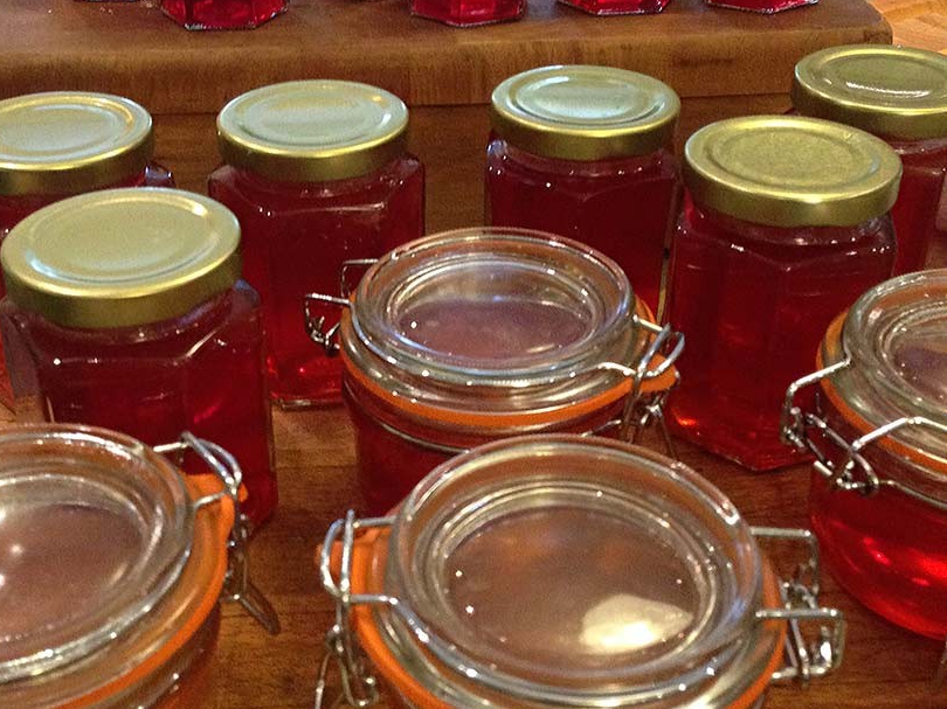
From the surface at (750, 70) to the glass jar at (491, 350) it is twenty-two centimetres.
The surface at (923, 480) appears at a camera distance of forty-three centimetres.
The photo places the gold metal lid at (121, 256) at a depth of forty-five centimetres.
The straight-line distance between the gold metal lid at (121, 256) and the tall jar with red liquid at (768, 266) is seventeen centimetres.
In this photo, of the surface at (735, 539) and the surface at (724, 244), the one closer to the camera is the surface at (735, 539).
